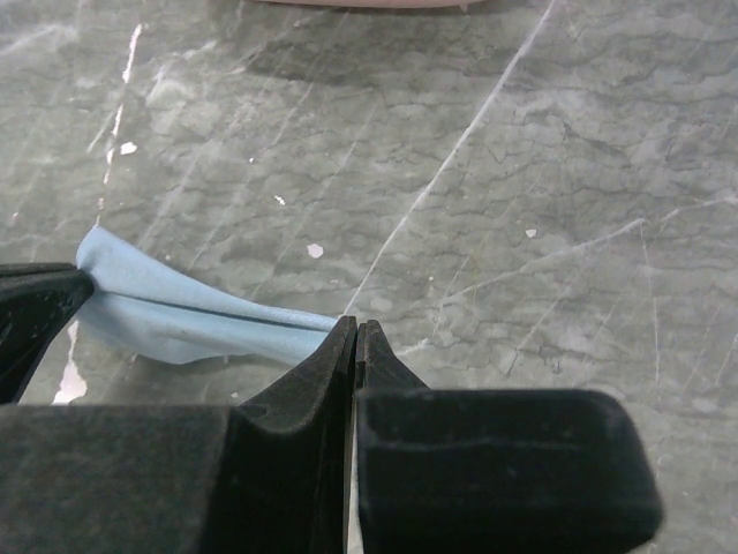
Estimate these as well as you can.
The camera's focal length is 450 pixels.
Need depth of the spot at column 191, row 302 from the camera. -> The spot at column 191, row 302 is at a depth of 7.9 inches.
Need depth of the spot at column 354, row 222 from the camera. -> The spot at column 354, row 222 is at a depth of 8.3 inches.
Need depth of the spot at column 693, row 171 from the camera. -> The spot at column 693, row 171 is at a depth of 7.5 inches.
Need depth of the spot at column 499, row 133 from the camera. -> The spot at column 499, row 133 is at a depth of 8.0 inches.
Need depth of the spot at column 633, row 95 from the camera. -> The spot at column 633, row 95 is at a depth of 7.7 inches.
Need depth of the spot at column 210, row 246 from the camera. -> The spot at column 210, row 246 is at a depth of 8.7 inches.
